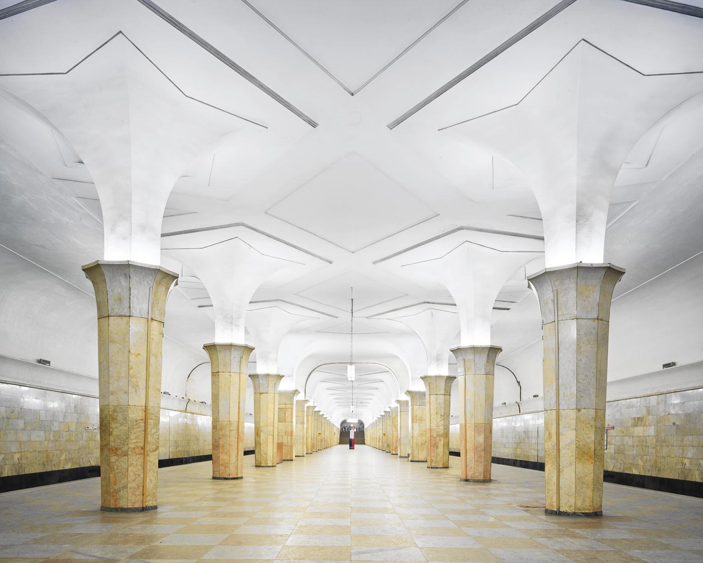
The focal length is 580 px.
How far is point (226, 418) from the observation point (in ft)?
56.5

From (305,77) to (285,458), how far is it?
81.7 ft

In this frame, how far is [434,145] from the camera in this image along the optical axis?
35.8 ft

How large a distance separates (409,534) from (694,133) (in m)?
7.83

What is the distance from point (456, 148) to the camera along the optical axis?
11.0 m

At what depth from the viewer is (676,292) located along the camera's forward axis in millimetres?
15812

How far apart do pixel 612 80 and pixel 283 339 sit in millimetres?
23809

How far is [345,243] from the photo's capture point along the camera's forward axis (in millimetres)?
16531

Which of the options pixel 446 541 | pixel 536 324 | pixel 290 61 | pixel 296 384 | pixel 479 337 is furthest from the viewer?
pixel 296 384

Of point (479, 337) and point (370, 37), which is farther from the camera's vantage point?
point (479, 337)

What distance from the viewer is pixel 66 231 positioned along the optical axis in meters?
14.1

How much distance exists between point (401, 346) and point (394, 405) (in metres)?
17.5

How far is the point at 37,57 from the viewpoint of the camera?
26.7ft

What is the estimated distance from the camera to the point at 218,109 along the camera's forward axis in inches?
383

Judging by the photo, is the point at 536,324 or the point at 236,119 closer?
the point at 236,119

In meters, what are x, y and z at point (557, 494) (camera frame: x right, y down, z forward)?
(3.35, 3.46, 9.47)

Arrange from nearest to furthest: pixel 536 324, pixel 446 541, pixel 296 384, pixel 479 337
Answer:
1. pixel 446 541
2. pixel 479 337
3. pixel 536 324
4. pixel 296 384

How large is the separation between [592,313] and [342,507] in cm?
545

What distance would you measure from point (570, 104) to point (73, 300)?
15.4m

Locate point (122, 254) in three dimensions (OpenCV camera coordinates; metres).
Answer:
(-3.91, -0.46, 9.95)

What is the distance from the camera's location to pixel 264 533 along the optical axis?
7.62 metres

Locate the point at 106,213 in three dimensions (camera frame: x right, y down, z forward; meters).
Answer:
(-4.22, -1.16, 10.02)

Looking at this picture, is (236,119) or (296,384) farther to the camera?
(296,384)
